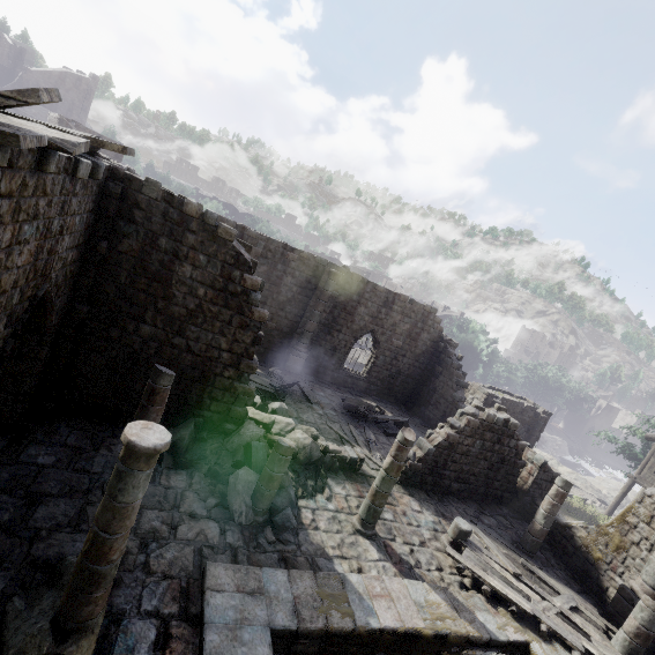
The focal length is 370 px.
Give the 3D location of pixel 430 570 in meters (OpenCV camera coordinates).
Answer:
(3.00, 7.07, 11.03)

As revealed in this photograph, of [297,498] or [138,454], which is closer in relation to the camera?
[138,454]

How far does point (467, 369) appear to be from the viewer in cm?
7056

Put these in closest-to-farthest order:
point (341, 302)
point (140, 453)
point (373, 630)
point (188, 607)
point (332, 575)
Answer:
point (140, 453)
point (188, 607)
point (373, 630)
point (332, 575)
point (341, 302)

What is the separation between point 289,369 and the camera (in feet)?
71.8

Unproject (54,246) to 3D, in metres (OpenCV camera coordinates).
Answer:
(-5.48, -1.63, 7.33)

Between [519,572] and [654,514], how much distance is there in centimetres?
540

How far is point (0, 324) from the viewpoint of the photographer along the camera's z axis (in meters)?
6.35

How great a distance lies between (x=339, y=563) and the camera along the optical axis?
974 cm

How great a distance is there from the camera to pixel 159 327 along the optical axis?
419 inches

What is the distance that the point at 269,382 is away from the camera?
18.1m

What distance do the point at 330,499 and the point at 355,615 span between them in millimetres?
4011

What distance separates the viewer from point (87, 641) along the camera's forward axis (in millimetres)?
5421

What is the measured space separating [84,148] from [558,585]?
17596mm

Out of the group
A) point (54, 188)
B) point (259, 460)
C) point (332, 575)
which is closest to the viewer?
point (54, 188)

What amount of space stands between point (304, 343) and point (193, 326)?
1135 centimetres

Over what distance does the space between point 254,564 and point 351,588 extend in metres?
2.31

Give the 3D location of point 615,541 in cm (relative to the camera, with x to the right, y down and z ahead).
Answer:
(1025, 761, 1352)

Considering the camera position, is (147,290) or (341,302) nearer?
(147,290)

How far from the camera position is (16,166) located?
5083mm

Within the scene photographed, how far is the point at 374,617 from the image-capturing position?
8.27 m

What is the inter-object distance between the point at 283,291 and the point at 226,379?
10217 mm

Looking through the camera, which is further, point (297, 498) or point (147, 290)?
point (297, 498)
